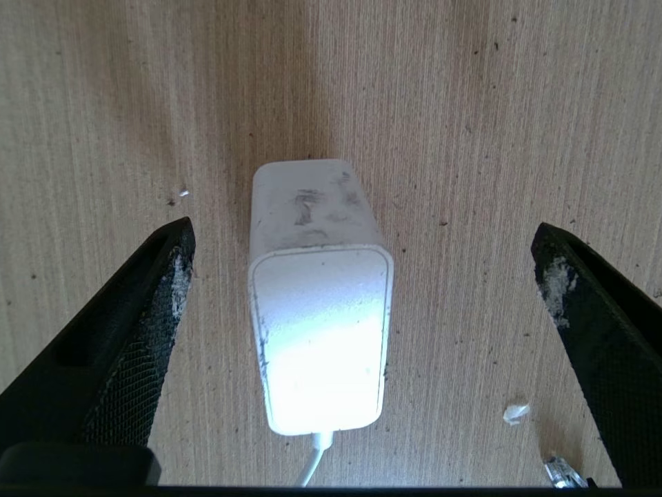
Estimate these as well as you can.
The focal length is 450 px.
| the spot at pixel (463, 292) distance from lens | 167 mm |
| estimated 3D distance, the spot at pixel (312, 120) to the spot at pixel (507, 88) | 68 mm |
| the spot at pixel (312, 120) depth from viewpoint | 147 mm |
